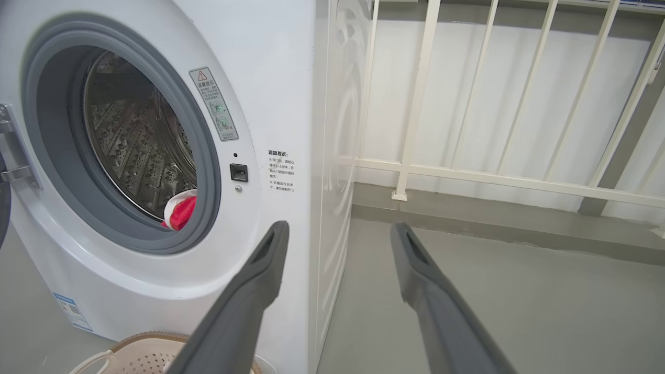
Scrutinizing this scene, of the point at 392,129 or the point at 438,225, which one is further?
the point at 392,129

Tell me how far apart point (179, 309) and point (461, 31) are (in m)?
1.376

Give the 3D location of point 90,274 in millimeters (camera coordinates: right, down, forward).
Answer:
(-460, 166, 456)

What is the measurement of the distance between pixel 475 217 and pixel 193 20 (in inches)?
47.48

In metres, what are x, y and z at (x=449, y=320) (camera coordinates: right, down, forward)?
(0.031, 0.035, 0.064)

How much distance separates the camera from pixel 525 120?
113.9 centimetres

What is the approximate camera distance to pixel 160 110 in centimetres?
74.0

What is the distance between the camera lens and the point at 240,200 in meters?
0.344

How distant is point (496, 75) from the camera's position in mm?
1142

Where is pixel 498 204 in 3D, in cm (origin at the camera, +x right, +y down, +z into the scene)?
(83.0, 8.7, 127.8)

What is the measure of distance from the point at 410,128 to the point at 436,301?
117.3cm

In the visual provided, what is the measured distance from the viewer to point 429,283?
0.075 meters

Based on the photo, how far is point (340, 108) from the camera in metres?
0.404

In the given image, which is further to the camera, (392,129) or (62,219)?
(392,129)

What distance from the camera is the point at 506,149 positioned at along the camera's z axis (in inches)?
43.65

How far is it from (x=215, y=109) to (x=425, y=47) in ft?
3.246

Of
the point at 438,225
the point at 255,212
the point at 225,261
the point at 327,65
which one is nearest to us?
the point at 327,65

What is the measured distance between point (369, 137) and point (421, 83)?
34.8 centimetres

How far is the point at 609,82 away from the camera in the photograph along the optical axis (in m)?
0.990

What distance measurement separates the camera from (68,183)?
1.370 feet

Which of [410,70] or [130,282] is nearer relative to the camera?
[130,282]

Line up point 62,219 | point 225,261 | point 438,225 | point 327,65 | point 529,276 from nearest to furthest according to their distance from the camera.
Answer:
point 327,65
point 225,261
point 62,219
point 529,276
point 438,225

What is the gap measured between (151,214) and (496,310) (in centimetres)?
94.5
